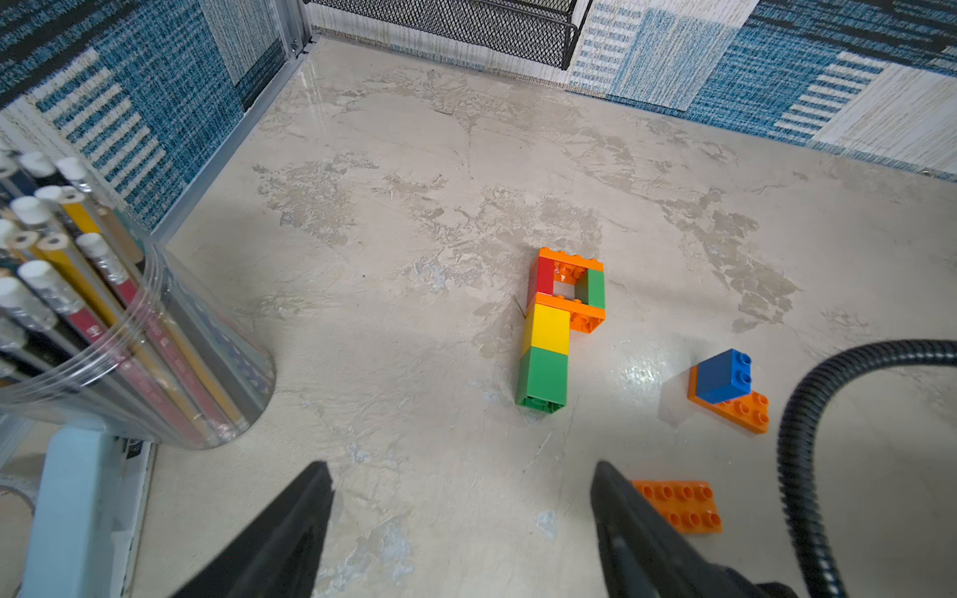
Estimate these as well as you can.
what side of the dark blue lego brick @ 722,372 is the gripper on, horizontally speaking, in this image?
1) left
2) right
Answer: 1
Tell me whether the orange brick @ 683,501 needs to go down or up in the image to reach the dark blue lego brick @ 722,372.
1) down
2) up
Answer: 2
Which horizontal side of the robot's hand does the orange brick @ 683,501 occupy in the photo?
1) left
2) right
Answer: 2
